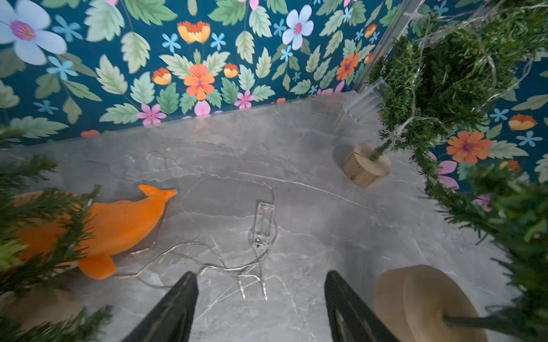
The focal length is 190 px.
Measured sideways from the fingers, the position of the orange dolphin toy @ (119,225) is 21.3 centimeters left.
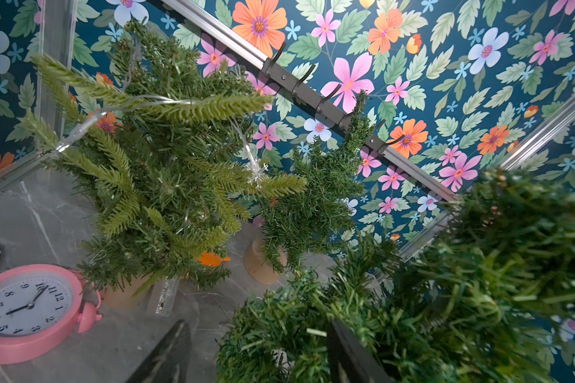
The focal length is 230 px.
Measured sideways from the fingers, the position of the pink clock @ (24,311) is 29.8 centimeters left.
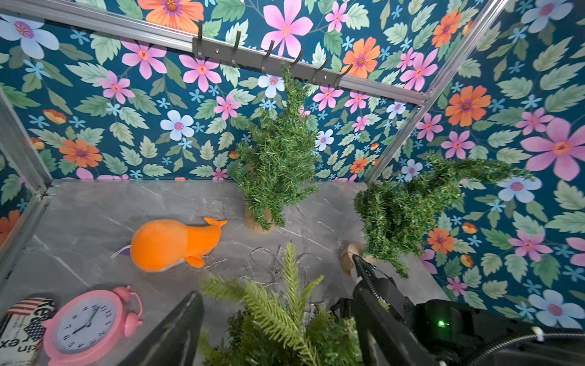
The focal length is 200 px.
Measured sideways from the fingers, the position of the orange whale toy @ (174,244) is 23.8 centimeters left.
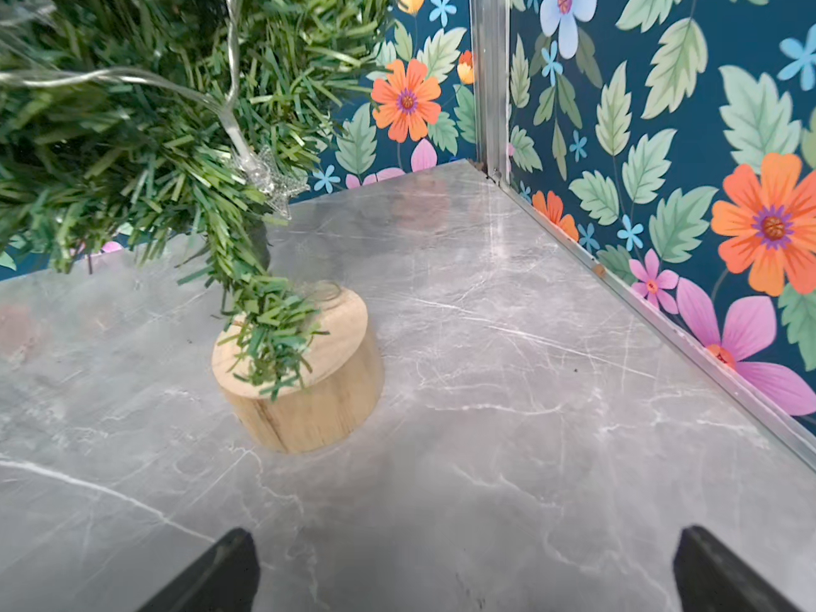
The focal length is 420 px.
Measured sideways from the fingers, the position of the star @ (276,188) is 6.8 centimeters left.
